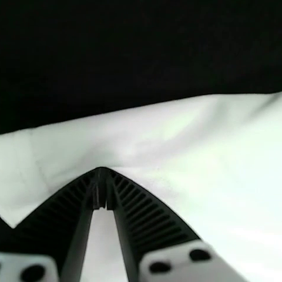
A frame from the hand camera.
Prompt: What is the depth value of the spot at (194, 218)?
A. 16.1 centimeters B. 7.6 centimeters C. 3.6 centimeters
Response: A.

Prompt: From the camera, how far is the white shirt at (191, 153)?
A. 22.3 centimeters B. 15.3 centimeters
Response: B.

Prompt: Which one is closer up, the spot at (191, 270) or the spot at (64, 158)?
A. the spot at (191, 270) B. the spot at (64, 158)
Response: A.

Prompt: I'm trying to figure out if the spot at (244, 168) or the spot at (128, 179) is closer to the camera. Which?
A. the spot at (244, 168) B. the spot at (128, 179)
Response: B.

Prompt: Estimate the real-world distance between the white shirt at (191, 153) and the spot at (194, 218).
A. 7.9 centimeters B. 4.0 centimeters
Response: B.

